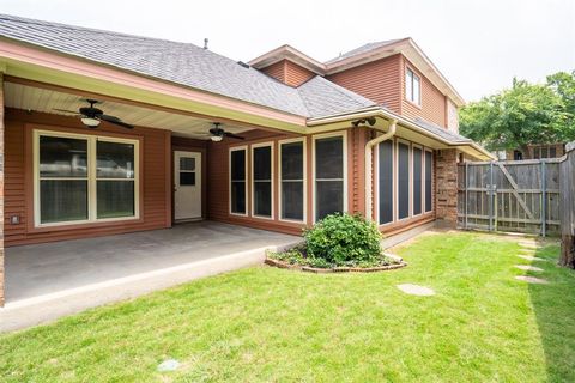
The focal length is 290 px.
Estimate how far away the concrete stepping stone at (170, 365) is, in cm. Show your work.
Edges: (157, 365), (180, 364)
Actual span ≈ 18.3 cm
Span in the image = √((180 - 157)² + (365 - 364)²) = 23 px
Distance = focal length · actual span / span in the image = 290 · 18.3 / 23 = 230.7 cm
